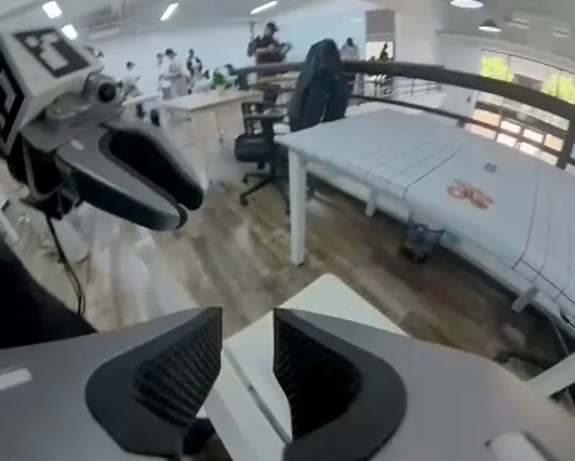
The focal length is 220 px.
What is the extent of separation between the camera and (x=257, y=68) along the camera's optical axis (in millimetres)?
1980

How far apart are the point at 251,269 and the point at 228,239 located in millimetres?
292

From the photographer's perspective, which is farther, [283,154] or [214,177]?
[214,177]

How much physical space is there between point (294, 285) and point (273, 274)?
0.130m

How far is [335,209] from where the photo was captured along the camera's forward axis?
66.30 inches

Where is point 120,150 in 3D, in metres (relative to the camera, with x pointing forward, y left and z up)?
(0.152, 0.144, 0.067)

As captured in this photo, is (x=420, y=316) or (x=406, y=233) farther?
(x=406, y=233)

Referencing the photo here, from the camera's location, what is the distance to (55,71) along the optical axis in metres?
0.078

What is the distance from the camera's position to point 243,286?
118.5 centimetres

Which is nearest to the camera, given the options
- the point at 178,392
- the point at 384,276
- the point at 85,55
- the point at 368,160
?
the point at 178,392

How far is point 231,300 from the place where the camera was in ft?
3.685

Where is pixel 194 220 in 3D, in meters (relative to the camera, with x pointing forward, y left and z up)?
(1.573, 0.687, 0.066)

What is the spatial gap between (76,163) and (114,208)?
0.039 m

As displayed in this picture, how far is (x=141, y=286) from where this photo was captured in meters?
1.123

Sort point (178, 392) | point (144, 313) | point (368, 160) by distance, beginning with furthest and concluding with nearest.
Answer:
point (144, 313) > point (368, 160) > point (178, 392)

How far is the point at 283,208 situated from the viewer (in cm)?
169.2

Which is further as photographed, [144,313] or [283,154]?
[283,154]

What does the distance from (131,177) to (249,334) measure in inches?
21.29

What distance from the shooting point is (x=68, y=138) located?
0.098m

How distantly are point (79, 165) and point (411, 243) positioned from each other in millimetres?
1541

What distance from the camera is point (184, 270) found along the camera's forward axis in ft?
4.060

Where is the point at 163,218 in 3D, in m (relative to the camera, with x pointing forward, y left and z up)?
(0.132, 0.080, 0.006)

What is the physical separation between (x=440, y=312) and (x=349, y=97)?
4.330 feet
